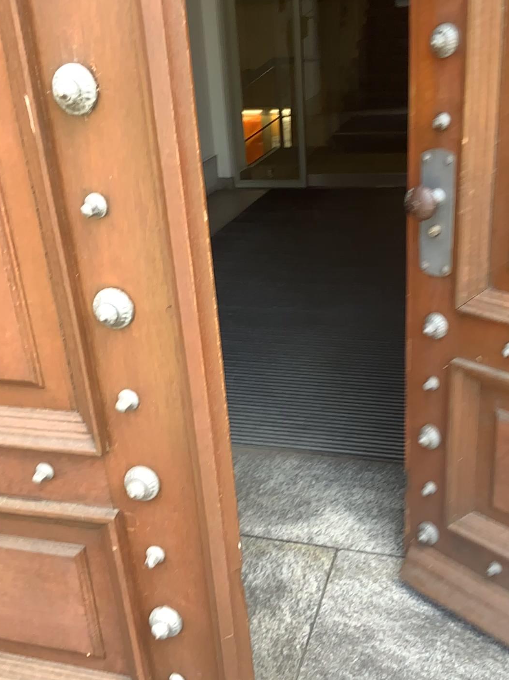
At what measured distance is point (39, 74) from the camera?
1030 millimetres

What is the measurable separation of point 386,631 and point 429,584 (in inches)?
6.7

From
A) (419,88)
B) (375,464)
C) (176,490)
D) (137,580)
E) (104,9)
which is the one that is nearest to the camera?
(104,9)

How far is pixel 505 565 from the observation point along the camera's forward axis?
1.84m

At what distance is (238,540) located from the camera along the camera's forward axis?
2288 millimetres

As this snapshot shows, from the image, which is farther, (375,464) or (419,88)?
(375,464)

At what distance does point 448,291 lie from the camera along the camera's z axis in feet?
5.64

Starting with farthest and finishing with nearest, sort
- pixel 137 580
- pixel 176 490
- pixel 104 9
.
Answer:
pixel 137 580, pixel 176 490, pixel 104 9

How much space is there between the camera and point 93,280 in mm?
1130

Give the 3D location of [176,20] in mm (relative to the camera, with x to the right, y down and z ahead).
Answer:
(-92, -380, 929)

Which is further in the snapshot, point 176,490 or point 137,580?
point 137,580

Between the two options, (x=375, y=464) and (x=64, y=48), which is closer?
(x=64, y=48)

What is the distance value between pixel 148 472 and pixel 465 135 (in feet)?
2.98

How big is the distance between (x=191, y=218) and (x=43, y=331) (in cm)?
36

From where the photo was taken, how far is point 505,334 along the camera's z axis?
1636 millimetres

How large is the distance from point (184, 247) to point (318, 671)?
4.04ft

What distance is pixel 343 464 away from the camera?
8.69ft

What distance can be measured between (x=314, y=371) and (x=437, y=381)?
1.59 m

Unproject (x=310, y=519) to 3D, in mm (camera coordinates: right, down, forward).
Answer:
(174, 555, 2378)

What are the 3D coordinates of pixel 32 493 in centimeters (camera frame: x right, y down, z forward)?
(-39, 27, 135)

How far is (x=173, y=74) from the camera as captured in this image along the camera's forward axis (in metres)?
0.95

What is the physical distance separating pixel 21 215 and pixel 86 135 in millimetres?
177

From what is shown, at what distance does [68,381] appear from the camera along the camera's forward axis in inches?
49.0
